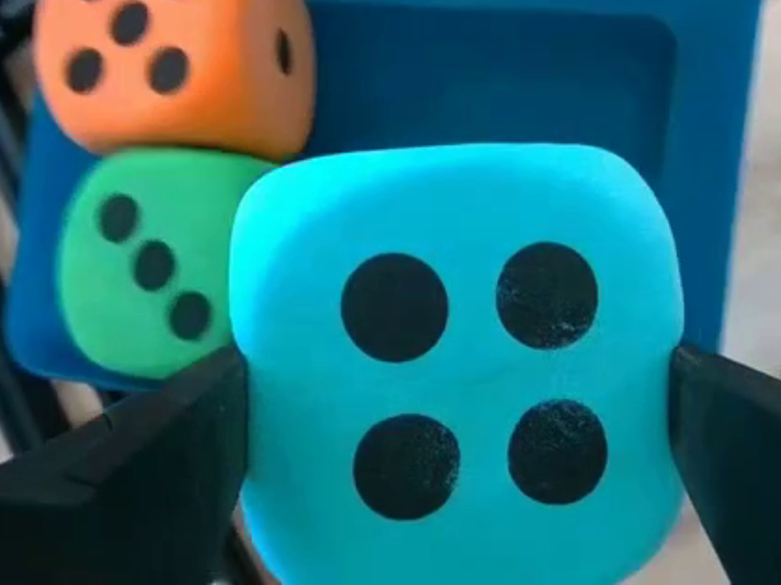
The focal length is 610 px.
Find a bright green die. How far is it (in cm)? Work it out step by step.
Pixel: (146, 237)
Opposite edges: (124, 374), (180, 150)
Span in the image = sqrt((180 - 124)**2 + (374 - 150)**2) = 231 px
True span ~ 7.7 cm
Distance from the camera = focal length * true span / span in the image = 610 * 7.7 / 231 = 20.3 cm
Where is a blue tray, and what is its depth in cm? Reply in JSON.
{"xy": [515, 28], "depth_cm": 26.1}
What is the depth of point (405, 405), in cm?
9.6
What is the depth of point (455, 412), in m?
0.10
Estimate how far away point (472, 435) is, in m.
0.10
